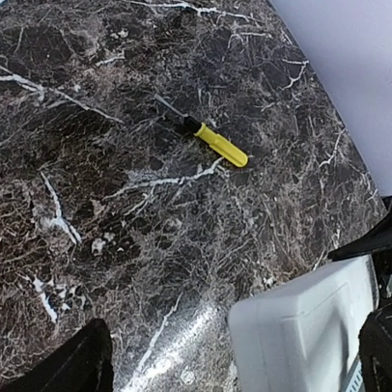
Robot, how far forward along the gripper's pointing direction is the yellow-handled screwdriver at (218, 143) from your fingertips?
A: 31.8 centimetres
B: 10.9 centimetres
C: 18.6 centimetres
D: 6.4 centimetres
A
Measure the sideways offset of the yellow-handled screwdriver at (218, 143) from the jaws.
left: 1.7 centimetres
